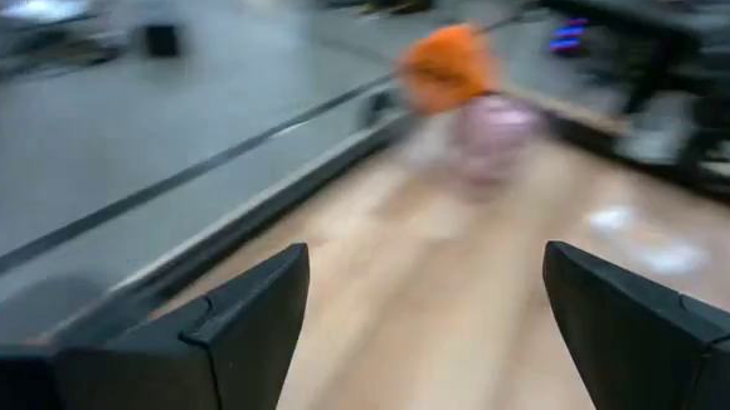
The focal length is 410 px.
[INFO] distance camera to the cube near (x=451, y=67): 442 millimeters
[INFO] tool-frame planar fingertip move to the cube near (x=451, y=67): 52 millimeters to the right, then 28 millimeters up
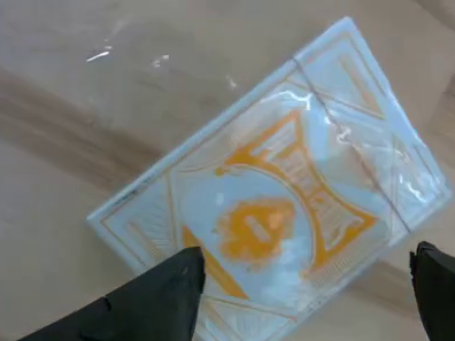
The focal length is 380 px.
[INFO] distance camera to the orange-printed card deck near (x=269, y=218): 116 millimeters
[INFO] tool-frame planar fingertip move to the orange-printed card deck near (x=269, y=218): 13 millimeters to the left, then 11 millimeters up
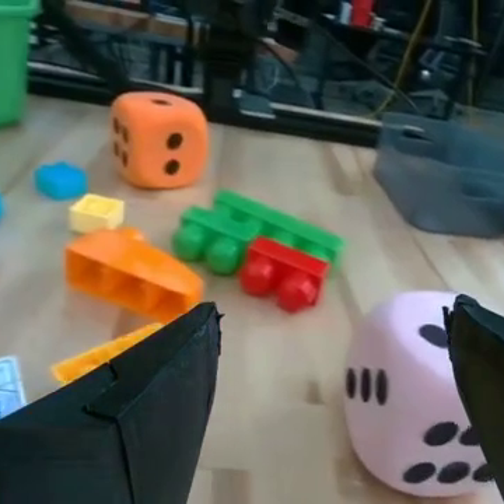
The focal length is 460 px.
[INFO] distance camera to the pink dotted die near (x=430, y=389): 198 millimeters
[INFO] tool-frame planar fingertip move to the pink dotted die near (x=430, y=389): 47 millimeters to the right, then 72 millimeters down
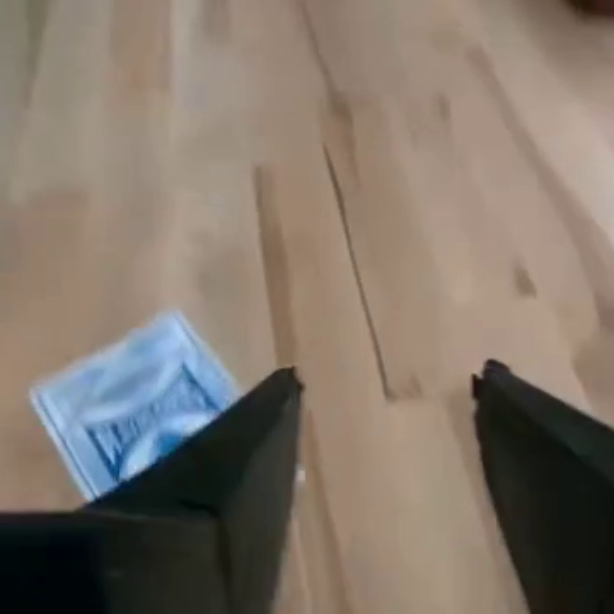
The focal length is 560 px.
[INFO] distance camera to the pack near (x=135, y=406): 211 millimeters
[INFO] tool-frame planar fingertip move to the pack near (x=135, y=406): 90 millimeters to the left, then 56 millimeters down
